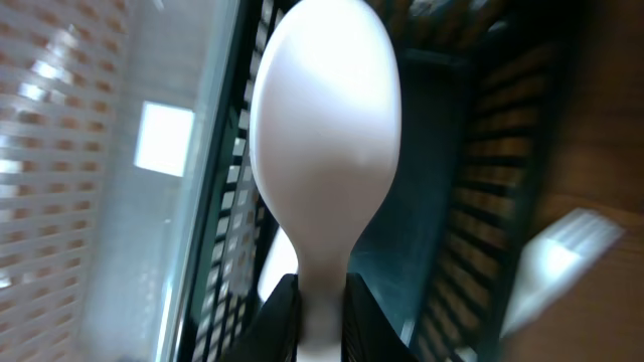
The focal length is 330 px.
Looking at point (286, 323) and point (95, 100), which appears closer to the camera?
point (286, 323)

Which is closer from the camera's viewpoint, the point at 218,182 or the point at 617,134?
the point at 218,182

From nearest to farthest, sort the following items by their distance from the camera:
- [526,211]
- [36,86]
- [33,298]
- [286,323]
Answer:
[286,323], [526,211], [36,86], [33,298]

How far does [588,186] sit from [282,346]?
0.681 feet

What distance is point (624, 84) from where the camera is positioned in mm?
184

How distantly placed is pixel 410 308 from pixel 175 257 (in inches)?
6.33

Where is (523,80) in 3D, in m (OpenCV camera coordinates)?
(0.087, -0.042, 0.138)

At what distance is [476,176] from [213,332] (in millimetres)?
156

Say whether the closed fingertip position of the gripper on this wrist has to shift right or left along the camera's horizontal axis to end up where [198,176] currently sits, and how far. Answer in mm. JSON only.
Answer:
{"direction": "left", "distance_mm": 50}

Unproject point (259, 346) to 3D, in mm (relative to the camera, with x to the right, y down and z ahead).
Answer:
(-11, 31, 61)

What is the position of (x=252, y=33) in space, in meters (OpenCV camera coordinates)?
(-0.028, -0.061, 0.136)

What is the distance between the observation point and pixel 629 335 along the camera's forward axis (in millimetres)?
189

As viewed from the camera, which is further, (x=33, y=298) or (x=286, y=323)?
(x=33, y=298)

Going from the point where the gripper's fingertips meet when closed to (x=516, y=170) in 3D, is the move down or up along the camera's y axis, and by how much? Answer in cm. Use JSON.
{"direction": "up", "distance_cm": 3.9}

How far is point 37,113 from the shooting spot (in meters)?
0.185

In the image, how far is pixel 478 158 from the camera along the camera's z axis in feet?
0.548

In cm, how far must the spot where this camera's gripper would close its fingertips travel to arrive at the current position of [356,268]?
11.4

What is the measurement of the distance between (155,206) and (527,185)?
222mm

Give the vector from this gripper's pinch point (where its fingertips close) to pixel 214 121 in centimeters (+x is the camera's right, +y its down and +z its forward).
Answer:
(-4.2, -5.8, 3.7)

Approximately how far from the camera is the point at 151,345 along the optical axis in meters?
0.235

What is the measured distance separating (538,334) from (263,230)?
7.10 inches

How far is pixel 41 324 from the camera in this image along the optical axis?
0.223 metres

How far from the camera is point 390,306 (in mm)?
203

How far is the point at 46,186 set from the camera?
0.202m

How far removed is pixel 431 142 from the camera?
0.642ft

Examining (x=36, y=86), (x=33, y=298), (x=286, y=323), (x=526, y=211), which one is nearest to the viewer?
(x=286, y=323)

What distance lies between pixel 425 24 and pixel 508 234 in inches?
4.47
